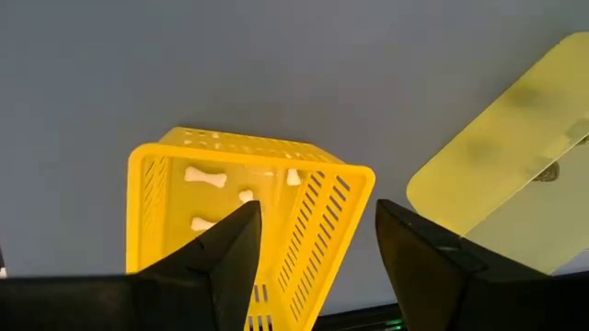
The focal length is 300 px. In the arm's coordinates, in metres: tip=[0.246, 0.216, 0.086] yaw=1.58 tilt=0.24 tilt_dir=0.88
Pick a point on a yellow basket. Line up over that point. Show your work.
Yellow basket: pixel (311, 211)
Going straight down, the gripper lands at: (302, 168)
Gap right in the image ≈ 0.014 m
Gap up in the image ≈ -0.056 m
Image right, in the arm's axes = (cos(yaw), sin(yaw)) = (cos(1.58), sin(1.58)) = (-0.009, 1.000)
Image up, in the arm's axes = (-sin(yaw), cos(yaw)) = (-1.000, -0.009)
Move = gap right * image right + gap up * image up = 0.014 * (-0.009, 1.000) + (-0.056) * (-1.000, -0.009) = (0.056, 0.015) m
New position = tip + move = (0.246, 0.216) + (0.056, 0.015) = (0.302, 0.231) m
Length of the move = sqrt(0.056^2 + 0.015^2) = 0.058 m
Lined up before moving (within 0.02 m)? 0.058 >= 0.02, so no
